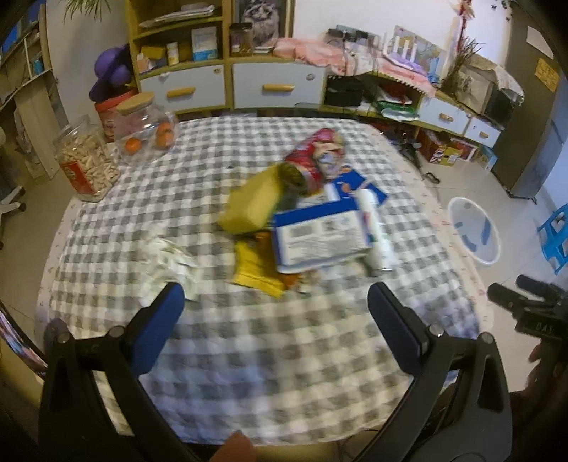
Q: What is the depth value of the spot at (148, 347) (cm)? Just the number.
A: 6.7
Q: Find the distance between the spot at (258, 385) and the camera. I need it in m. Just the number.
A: 0.167
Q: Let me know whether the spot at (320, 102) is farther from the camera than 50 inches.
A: no
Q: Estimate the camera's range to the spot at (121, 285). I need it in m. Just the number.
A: 0.220
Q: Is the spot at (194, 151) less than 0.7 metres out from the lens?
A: yes
